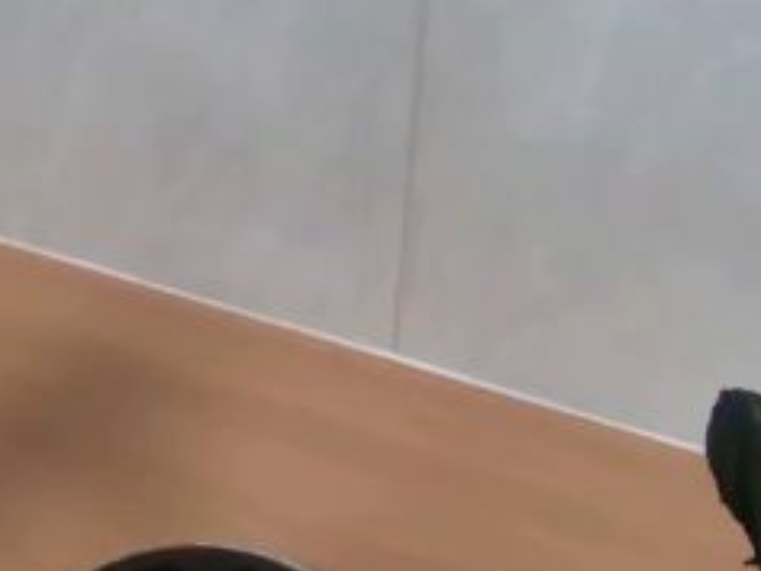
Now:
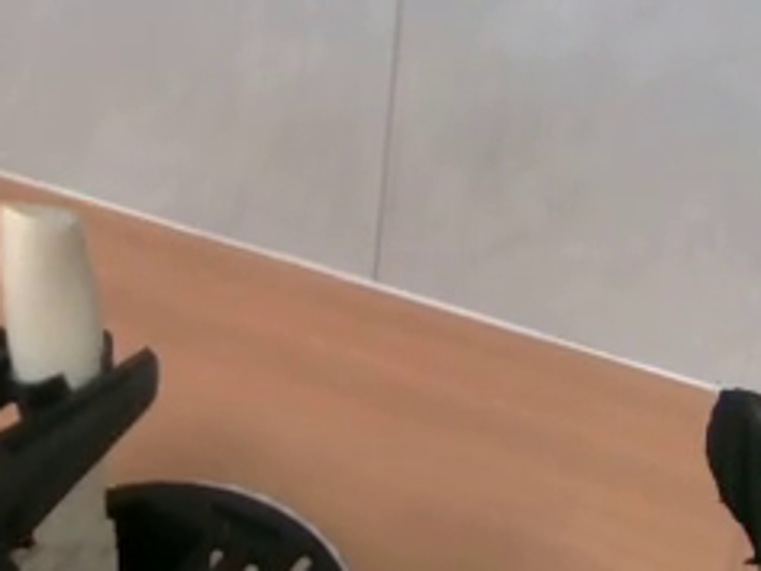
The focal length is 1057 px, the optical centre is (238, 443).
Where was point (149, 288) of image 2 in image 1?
[175, 359]
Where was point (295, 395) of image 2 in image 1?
[316, 462]
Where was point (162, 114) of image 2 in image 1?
[189, 193]
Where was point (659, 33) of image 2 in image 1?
[663, 120]
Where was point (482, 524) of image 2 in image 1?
out of view
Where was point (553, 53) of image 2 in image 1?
[562, 138]
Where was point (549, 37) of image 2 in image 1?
[559, 123]
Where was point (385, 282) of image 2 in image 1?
[403, 353]
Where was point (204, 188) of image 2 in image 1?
[229, 263]
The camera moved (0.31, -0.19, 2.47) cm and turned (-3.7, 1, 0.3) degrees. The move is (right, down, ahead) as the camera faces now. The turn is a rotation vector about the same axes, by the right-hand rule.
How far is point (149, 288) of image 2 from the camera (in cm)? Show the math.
In image 1: (175, 359)
Lens distortion: small
Corrected for the turn = (175, 359) rotated by (3.7, -1, -0.3) degrees = (155, 290)
Disparity in x = 155 - 149 = 6 px, too small to triangulate
Estimated depth: about 89.4 cm
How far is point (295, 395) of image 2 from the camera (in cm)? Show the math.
In image 1: (316, 462)
Lens distortion: small
Corrected for the turn = (316, 462) rotated by (3.7, -1, -0.3) degrees = (297, 393)
Disparity in x = 297 - 295 = 2 px, too small to triangulate
Estimated depth: about 81.2 cm
